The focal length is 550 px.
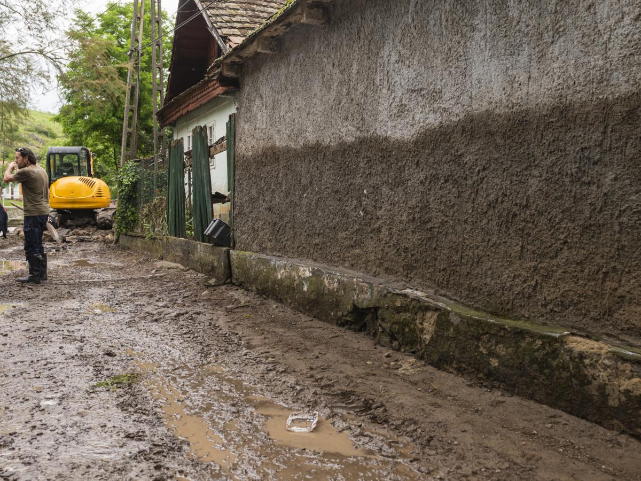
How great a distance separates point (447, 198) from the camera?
3.99 meters

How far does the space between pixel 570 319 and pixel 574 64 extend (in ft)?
4.63

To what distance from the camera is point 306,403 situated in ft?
11.2

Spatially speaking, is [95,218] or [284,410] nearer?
[284,410]

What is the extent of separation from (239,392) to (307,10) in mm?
3672

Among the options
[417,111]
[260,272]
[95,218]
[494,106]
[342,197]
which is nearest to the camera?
[494,106]

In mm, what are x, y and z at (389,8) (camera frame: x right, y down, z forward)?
(579, -1954, 4654)

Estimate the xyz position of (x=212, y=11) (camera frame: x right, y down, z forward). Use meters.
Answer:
(-2.09, -4.43, 10.68)

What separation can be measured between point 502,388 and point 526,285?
2.12 ft

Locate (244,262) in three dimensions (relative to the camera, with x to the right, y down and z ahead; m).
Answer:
(-0.99, 0.29, 7.21)

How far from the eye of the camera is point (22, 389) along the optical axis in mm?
3541

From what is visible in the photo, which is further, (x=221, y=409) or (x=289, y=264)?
(x=289, y=264)

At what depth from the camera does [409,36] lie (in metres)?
4.43

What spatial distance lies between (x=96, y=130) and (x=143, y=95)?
155 inches

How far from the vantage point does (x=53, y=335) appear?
16.3 feet

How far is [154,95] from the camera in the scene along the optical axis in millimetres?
16769

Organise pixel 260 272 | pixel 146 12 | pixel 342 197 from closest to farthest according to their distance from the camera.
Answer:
pixel 342 197 < pixel 260 272 < pixel 146 12

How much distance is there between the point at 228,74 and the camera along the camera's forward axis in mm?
7520

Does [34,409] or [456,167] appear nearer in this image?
[34,409]

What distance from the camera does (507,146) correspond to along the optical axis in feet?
11.4

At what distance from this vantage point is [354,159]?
5171 millimetres

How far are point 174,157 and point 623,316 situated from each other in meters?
8.96

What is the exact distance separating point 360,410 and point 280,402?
1.68ft
